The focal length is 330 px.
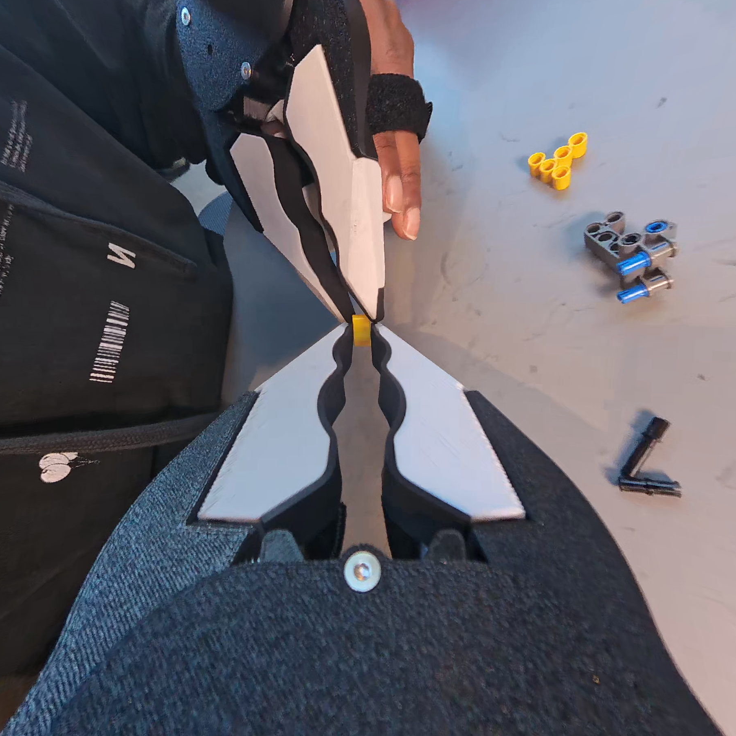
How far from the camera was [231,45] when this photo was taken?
0.130 metres

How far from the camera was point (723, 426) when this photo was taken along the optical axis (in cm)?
11.1

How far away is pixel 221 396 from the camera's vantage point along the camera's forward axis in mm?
250

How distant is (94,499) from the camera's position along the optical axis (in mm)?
188

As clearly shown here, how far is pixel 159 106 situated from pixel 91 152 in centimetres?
10.5

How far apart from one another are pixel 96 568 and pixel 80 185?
0.839ft

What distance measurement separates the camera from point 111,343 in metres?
0.192

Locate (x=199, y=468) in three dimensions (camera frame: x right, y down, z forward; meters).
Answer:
(-0.037, 0.022, 0.073)

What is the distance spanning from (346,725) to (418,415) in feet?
0.192

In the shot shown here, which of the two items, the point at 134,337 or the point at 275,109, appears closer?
the point at 275,109

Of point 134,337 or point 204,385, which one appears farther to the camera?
point 204,385

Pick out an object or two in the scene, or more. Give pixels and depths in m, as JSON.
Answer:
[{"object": "yellow beam", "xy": [559, 161], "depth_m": 0.156}]

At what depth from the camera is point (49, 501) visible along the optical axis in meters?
0.170

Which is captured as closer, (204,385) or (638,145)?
(638,145)

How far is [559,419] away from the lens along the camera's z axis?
0.135 meters

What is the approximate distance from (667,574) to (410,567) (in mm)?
112

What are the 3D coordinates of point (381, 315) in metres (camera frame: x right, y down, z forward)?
(0.006, -0.025, 0.153)

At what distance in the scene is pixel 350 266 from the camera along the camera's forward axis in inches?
5.48
